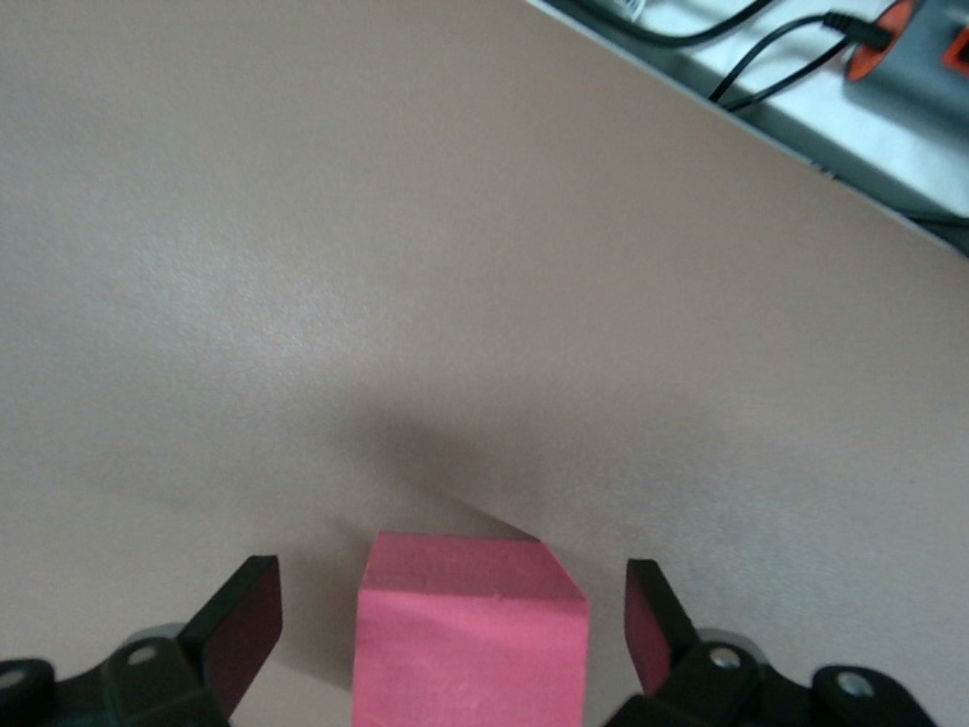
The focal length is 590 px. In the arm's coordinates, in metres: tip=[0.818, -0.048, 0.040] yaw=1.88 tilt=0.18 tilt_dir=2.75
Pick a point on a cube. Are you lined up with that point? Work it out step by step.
Cube: pixel (470, 633)
Going straight down, the gripper lands at: (452, 592)
Gap right in the picture ≈ 0.003 m
Gap up in the picture ≈ -0.006 m
Picture right, in the arm's axes = (cos(yaw), sin(yaw)) = (cos(1.88), sin(1.88)) = (-0.304, 0.953)
Picture up, in the arm's axes = (-sin(yaw), cos(yaw)) = (-0.953, -0.304)
Move = gap right × picture right + gap up × picture up = 0.003 × (-0.304, 0.953) + (-0.006) × (-0.953, -0.304) = (0.005, 0.005) m
Target = tip + move = (0.818, -0.048) + (0.005, 0.005) = (0.823, -0.043) m
Length of the move = √(0.005² + 0.005²) = 0.007 m
Lined up (within 0.02 m)? 0.007 < 0.02, so yes
